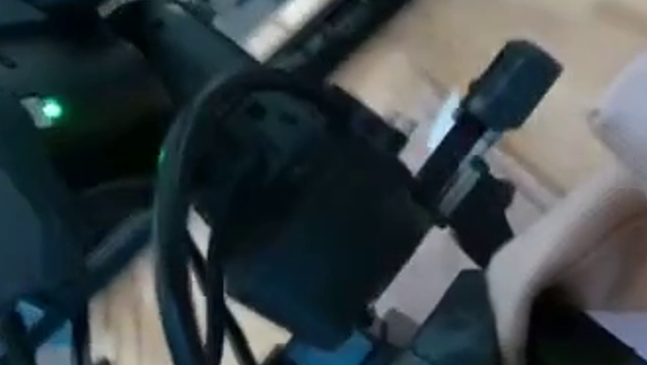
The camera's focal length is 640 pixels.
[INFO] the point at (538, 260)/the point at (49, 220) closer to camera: The point at (538, 260)
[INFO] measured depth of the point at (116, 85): 18.2 cm
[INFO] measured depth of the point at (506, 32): 40.0 cm
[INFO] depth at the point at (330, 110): 16.8 cm
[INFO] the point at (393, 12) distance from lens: 51.4 cm
